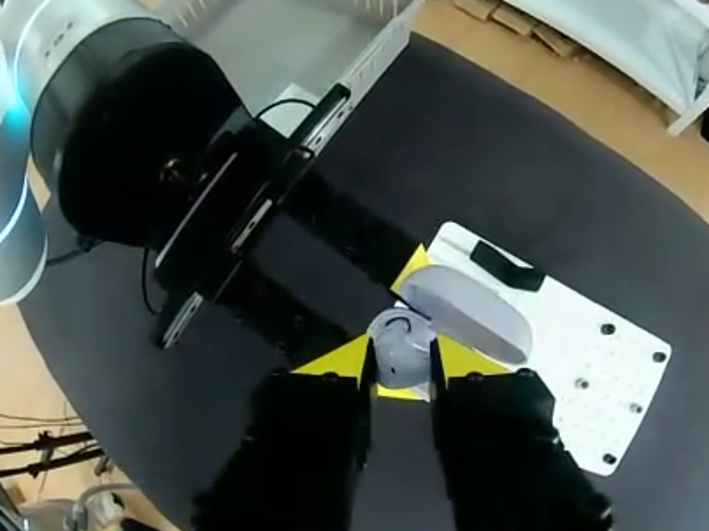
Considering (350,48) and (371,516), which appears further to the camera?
(350,48)

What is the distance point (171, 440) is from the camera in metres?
0.342

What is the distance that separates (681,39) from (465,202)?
1.690 m

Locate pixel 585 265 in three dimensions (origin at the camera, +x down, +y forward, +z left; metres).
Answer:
(0.007, 0.325, -0.231)

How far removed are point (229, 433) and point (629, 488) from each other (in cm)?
43.3

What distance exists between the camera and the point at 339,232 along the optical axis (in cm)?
14.4

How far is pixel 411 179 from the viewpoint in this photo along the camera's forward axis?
1.191ft

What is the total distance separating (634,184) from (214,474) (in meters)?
0.565

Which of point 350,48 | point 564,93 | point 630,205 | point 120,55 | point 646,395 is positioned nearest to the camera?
point 120,55

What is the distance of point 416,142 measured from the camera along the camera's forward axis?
1.212 feet

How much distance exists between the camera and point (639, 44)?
0.946 metres

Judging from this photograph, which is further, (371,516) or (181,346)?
(181,346)

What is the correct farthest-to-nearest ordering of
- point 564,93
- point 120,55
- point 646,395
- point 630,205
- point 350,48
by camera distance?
point 564,93, point 350,48, point 630,205, point 646,395, point 120,55

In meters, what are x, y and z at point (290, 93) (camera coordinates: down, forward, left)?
(-0.197, 0.398, 0.081)

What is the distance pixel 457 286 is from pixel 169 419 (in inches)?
14.65

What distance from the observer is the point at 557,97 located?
1107 mm

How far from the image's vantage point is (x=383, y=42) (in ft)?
1.036

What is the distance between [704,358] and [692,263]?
121 mm

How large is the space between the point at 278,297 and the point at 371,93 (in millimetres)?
321

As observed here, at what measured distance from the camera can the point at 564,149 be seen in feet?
1.139

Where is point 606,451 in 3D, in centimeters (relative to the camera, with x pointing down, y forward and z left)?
(20.8, 28.4, -24.4)

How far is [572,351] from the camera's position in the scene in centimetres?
30.8
